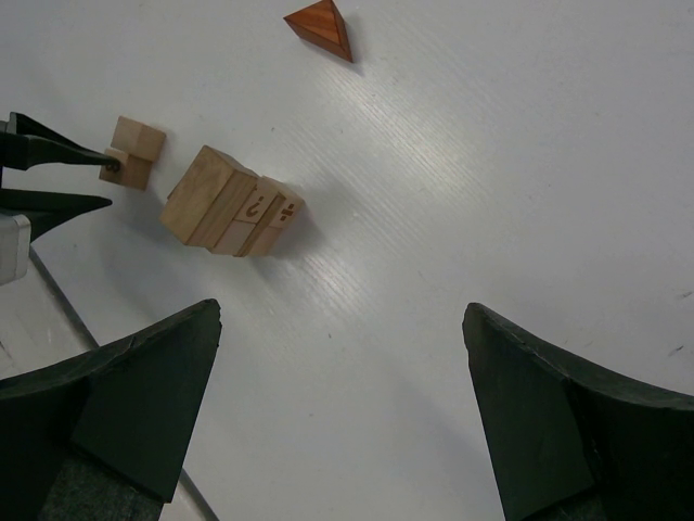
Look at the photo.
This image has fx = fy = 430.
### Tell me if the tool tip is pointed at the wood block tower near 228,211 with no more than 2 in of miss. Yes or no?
No

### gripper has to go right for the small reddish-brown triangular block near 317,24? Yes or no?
No

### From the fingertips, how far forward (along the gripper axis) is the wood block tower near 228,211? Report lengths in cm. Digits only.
12.2

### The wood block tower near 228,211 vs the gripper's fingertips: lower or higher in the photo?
Higher

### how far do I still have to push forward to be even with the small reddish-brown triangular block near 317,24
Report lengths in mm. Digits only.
266

